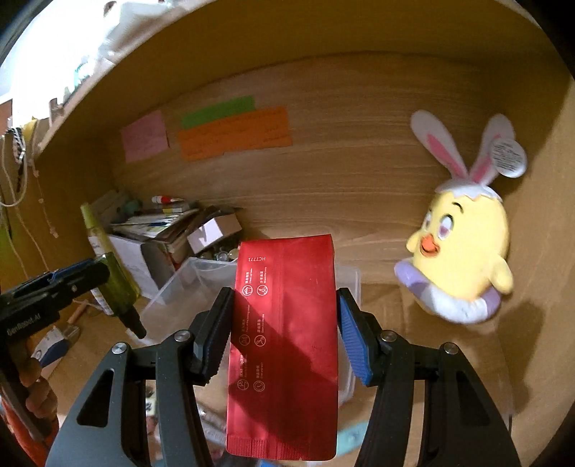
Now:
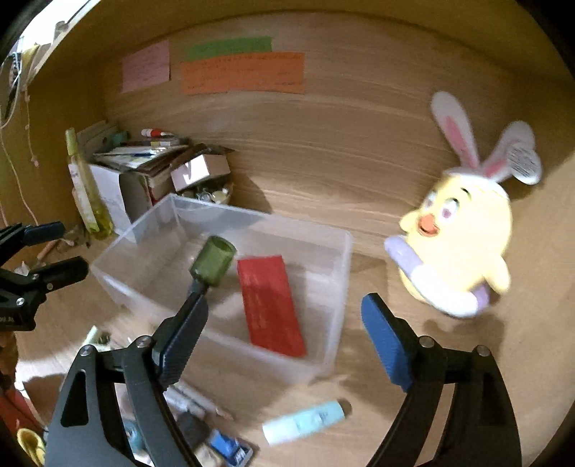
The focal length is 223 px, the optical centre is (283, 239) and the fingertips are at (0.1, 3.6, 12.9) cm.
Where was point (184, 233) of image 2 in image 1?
[208, 291]
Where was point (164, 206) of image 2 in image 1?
[186, 269]
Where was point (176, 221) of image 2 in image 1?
[199, 281]
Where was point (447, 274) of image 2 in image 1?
[453, 286]
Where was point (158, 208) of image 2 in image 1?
[181, 272]
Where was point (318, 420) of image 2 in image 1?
[351, 440]
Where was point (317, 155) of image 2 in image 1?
[317, 199]
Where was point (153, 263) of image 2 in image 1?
[183, 320]
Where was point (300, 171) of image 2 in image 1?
[303, 217]
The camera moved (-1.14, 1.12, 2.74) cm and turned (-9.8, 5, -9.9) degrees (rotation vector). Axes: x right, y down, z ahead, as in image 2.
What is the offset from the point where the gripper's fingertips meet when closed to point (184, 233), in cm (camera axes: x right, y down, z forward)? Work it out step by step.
Match in image 1: (208, 291)
Lens distortion: small
With the camera's turn undone = (208, 291) rotated by (9.8, -5, 9.9) degrees = (183, 238)
Disparity in y = 238 − 233 = 5 px, too small to triangulate
Depth by eye ≈ 32.8 cm
Right of the camera ≈ -15.6 cm
Down from the camera ≈ -0.9 cm
From the fingertips = (right, down, depth) − fingertips = (-15.6, -0.9, 32.8) − (0.1, 3.6, 12.9) = (-15.7, -4.5, 19.9) cm
Would the fingertips close on that exact spot? no
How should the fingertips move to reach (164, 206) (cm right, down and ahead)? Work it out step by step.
Match in image 1: (186, 269)
Lens distortion: too large to triangulate
Depth by eye ≈ 28.2 cm
Right of the camera ≈ -16.8 cm
Down from the camera ≈ -4.7 cm
From the fingertips = (right, down, depth) − fingertips = (-16.8, -4.7, 28.2) − (0.1, 3.6, 12.9) = (-16.9, -8.3, 15.3) cm
Would the fingertips close on that exact spot? no
